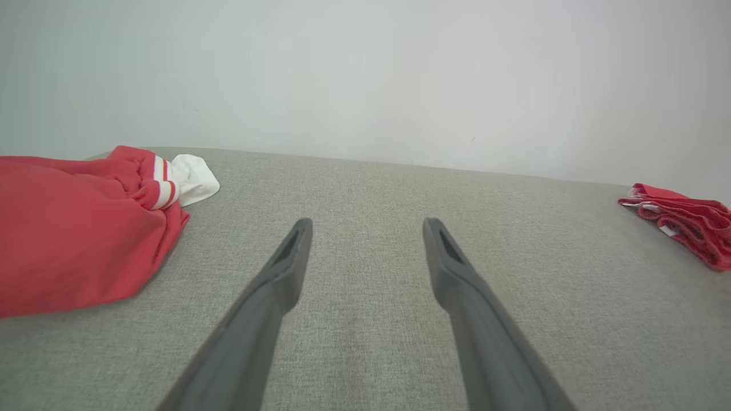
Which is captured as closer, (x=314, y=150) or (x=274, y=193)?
(x=274, y=193)

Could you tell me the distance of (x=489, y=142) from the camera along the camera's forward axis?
594 millimetres

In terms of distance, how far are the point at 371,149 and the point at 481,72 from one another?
0.251 metres

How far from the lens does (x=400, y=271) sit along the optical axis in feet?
0.750

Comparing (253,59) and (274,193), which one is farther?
(253,59)

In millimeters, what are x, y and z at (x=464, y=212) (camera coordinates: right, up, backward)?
(115, -19, -317)

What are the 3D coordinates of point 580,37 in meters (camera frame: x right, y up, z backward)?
(0.402, 0.293, -0.497)

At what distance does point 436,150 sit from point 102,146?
2.168ft

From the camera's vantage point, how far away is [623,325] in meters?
0.218

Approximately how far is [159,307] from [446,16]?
0.544 m

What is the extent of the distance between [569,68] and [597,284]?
46.7cm

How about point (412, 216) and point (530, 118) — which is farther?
point (530, 118)

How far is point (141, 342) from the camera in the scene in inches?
6.32

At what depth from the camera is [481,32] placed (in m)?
0.480

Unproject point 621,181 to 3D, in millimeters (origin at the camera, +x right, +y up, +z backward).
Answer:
(659, 34, -687)

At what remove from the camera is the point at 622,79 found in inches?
21.46

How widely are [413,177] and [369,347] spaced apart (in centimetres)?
24.5

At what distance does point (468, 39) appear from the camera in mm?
484

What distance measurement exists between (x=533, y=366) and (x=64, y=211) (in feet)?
0.784

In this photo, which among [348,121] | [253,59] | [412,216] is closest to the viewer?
[412,216]

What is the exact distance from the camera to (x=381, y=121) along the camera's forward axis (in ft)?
1.800

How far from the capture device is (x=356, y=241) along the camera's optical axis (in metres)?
0.252

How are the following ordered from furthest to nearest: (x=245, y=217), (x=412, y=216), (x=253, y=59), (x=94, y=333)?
(x=253, y=59) → (x=412, y=216) → (x=245, y=217) → (x=94, y=333)
